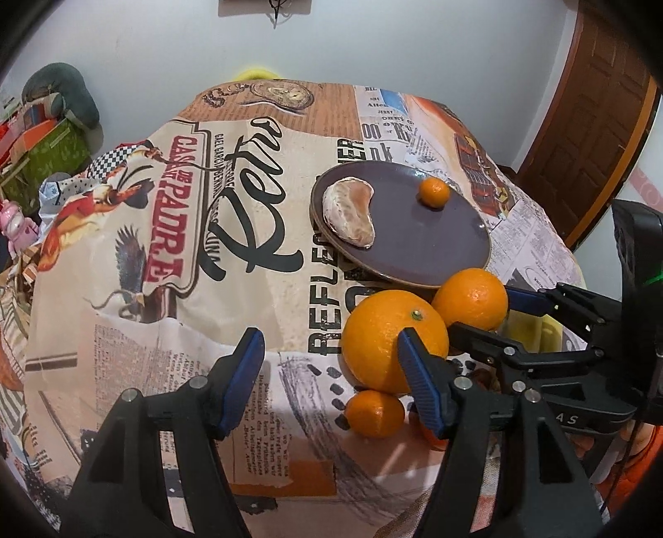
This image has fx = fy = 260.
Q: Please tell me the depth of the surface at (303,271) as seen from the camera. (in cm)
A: approximately 20.0 centimetres
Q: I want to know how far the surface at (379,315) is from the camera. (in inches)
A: approximately 5.3 inches
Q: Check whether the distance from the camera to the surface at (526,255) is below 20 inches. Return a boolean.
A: true
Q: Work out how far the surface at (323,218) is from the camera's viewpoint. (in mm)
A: approximately 218 millimetres
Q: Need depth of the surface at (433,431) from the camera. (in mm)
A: approximately 64 millimetres
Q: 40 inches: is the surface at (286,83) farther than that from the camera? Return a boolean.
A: false
